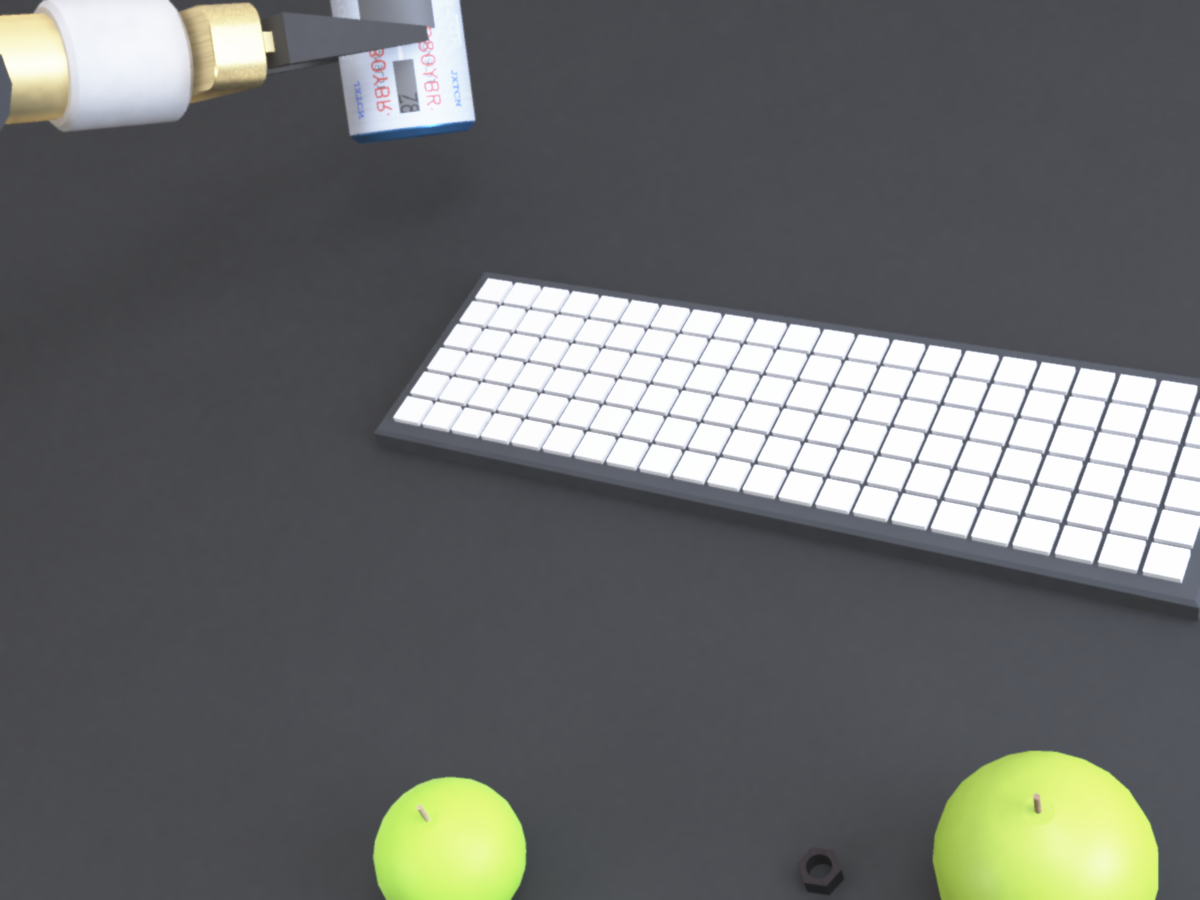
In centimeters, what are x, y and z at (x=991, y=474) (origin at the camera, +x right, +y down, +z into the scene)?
(18.3, 1.1, 77.1)

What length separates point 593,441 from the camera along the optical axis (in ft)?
2.781

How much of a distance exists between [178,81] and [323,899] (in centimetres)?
42.3

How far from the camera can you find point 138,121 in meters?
0.870

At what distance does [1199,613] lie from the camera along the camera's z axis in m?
0.704

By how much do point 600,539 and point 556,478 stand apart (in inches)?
1.81

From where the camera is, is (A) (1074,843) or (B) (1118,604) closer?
(A) (1074,843)

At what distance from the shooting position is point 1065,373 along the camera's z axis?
79.8 centimetres

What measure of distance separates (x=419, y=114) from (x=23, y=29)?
0.219m

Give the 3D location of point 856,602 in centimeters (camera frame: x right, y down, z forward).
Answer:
(11.8, 7.0, 76.1)

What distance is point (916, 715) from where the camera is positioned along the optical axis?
0.713m

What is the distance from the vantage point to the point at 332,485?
899 millimetres

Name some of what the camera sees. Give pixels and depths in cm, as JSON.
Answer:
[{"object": "nut", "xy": [815, 860], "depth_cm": 67.5}]

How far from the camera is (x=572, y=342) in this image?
0.906 meters

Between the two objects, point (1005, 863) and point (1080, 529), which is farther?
point (1080, 529)

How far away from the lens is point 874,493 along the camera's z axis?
0.778 metres

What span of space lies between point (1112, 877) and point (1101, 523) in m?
0.200

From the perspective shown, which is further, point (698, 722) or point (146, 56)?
point (146, 56)
